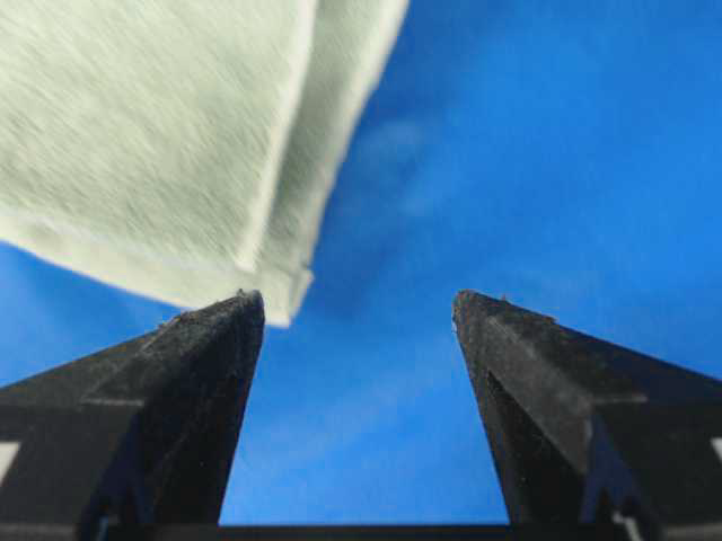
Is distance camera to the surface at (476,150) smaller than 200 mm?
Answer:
No.
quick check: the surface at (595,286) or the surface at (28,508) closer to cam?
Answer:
The surface at (28,508).
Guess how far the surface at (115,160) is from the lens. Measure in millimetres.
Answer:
252 mm.
